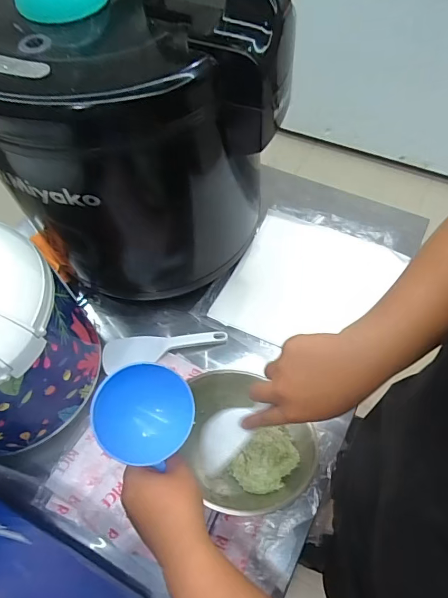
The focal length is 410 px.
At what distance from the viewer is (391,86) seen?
1.762m

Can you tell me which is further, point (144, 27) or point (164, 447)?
point (144, 27)

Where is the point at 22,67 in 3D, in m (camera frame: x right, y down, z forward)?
(-0.186, -0.213, 0.426)

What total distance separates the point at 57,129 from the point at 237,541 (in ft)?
1.659

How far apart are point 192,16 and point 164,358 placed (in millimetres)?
427

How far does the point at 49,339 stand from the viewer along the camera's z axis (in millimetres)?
491

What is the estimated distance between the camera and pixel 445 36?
5.003 feet

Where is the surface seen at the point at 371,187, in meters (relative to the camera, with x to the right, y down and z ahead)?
(0.738, -0.538, 2.058)

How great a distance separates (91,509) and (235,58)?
1.807 ft

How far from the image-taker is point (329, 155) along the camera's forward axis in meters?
2.162

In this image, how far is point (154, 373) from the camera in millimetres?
407

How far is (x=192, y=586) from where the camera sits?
0.321 m

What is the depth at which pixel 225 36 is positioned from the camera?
1.359ft

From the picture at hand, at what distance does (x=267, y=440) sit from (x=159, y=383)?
0.622 feet

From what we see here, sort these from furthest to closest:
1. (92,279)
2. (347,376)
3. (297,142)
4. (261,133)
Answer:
(297,142) > (92,279) > (261,133) > (347,376)

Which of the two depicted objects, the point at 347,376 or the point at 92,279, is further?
the point at 92,279

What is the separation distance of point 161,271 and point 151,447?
0.367 meters

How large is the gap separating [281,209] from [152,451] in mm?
530

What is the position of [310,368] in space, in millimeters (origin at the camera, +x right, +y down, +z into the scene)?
(82, 67, 379)

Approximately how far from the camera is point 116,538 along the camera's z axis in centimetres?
48.7

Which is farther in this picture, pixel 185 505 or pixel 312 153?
pixel 312 153

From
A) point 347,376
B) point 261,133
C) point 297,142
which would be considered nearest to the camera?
point 347,376

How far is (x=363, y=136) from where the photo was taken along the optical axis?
1996mm
